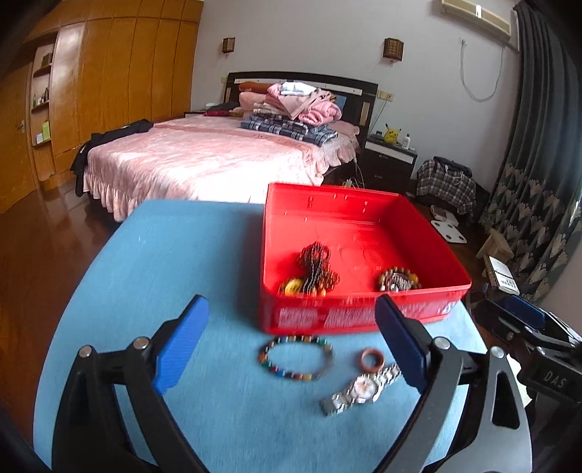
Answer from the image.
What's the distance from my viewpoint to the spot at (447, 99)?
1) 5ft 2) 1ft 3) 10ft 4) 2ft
1
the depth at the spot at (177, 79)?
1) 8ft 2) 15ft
1
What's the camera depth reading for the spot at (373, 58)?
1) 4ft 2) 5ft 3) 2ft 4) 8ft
2
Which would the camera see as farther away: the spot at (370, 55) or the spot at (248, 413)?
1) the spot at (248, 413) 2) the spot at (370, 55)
2
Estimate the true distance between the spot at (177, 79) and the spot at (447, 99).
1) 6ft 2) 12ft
2
